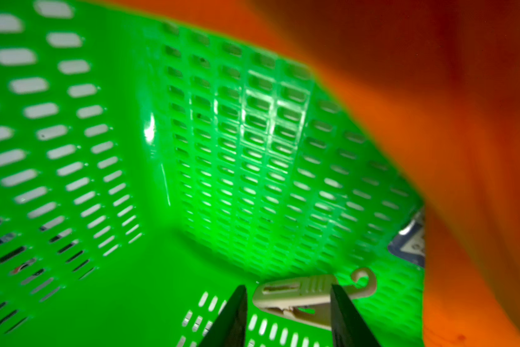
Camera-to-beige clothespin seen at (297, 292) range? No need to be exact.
About 116 mm.
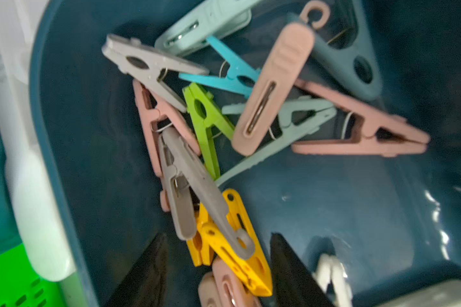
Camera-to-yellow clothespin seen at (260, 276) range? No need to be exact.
About 113 mm.
